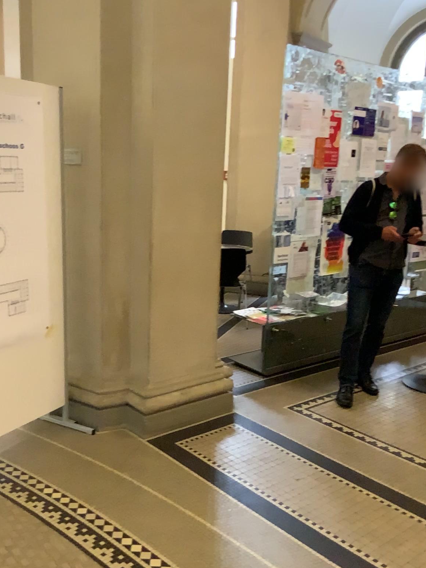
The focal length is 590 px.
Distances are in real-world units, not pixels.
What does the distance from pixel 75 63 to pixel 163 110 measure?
0.57m

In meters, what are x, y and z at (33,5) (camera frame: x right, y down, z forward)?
(-1.03, -1.60, 3.41)

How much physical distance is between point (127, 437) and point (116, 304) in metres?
0.78

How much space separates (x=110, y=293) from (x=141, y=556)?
157 centimetres

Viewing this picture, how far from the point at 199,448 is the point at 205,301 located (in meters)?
0.90

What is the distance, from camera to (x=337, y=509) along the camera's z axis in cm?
275

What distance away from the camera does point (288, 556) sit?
238cm

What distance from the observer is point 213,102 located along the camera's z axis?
340 centimetres

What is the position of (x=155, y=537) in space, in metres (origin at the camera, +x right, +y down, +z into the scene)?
(-0.25, 1.08, 2.46)

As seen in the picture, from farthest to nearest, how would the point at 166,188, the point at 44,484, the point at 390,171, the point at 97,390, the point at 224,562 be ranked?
the point at 390,171
the point at 97,390
the point at 166,188
the point at 44,484
the point at 224,562

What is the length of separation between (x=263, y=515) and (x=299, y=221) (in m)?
2.44

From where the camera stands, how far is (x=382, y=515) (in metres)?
2.72

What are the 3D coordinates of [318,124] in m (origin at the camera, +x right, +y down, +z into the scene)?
(0.78, -1.18, 4.45)

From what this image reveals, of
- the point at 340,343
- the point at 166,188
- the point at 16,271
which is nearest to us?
the point at 16,271

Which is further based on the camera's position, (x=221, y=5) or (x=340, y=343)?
(x=340, y=343)

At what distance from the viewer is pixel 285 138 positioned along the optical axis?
14.1 feet

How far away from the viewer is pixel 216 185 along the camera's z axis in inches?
139

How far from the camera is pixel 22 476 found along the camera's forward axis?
288 cm

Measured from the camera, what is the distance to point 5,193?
2.88 meters

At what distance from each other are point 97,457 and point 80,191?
4.92 ft

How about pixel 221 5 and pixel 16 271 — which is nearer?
pixel 16 271

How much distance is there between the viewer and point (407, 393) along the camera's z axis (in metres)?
4.33

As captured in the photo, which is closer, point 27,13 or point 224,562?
point 224,562
